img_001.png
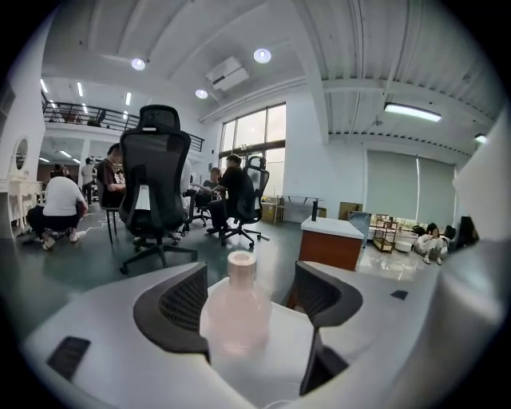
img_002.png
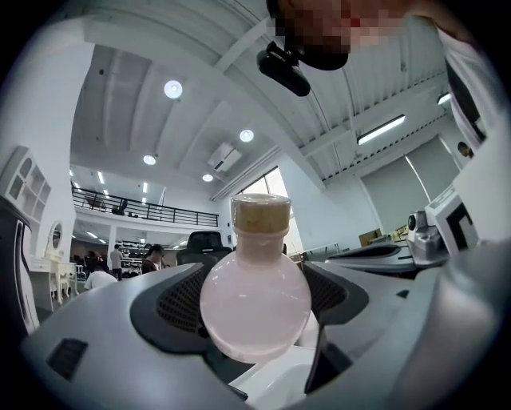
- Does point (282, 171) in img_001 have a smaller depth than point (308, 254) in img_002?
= no
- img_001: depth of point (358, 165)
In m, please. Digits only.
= 2.7
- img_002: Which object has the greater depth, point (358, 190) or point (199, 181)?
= point (199, 181)
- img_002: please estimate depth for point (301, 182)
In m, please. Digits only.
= 4.3
